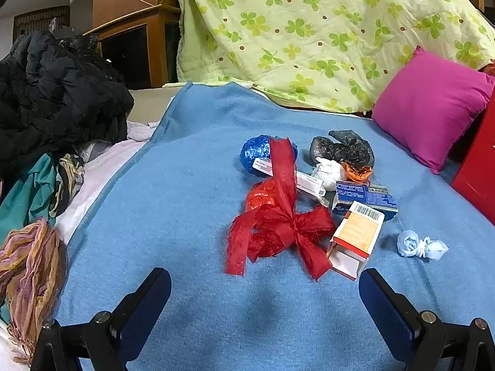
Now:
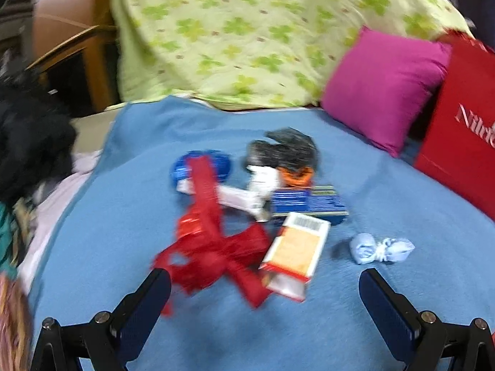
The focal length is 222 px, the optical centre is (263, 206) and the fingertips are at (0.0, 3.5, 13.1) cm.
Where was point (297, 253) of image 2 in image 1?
[360, 234]
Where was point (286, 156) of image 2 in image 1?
[346, 155]
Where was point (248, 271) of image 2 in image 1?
[313, 245]
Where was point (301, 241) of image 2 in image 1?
[363, 225]
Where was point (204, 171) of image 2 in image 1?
[285, 152]
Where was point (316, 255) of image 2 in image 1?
[374, 239]
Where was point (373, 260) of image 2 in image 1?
[414, 255]
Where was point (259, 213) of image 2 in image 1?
[322, 199]
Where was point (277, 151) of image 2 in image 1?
[339, 150]
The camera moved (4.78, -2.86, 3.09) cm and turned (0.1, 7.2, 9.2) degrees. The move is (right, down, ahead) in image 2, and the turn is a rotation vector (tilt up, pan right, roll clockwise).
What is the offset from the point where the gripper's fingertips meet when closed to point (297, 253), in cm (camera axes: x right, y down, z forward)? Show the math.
Match in image 1: (360, 234)
Lens distortion: too large to triangulate
Depth ≈ 20.5 cm
Right of the camera = (x − centre x) × depth / focal length = (297 − 263) × 20.5 / 222 = 3.1 cm
Down from the camera = (y − centre y) × depth / focal length = (253 − 206) × 20.5 / 222 = 4.3 cm
From the fingertips = (right, down, depth) − fingertips = (3.1, 4.3, 20.5) − (0.0, 3.5, 13.1) = (3.1, 0.8, 7.4) cm
Would closing now pinch that exact spot? no
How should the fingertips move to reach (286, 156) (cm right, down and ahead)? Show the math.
Match in image 1: (346, 155)
Lens distortion: too large to triangulate
Depth ≈ 35.6 cm
Right of the camera ≈ 3.7 cm
Down from the camera ≈ -8.2 cm
From the fingertips = (right, down, depth) − fingertips = (3.7, -8.2, 35.6) − (0.0, 3.5, 13.1) = (3.7, -11.7, 22.5) cm
Would closing now pinch that exact spot? no
